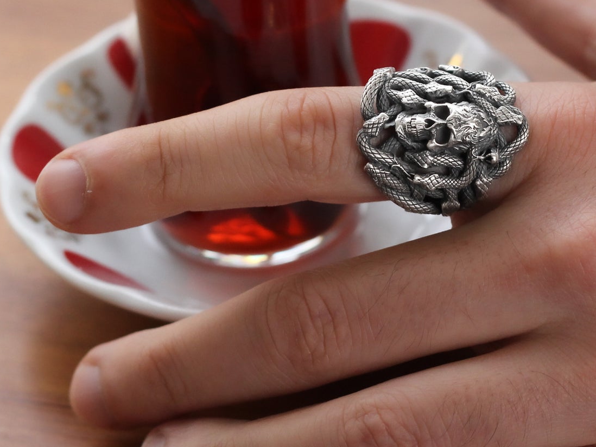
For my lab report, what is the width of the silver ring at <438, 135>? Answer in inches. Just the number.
1.0
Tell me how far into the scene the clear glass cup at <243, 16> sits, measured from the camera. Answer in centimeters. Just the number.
27.0
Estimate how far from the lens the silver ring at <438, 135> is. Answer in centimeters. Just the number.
24.0
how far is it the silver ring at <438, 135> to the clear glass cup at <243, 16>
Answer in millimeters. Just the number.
53
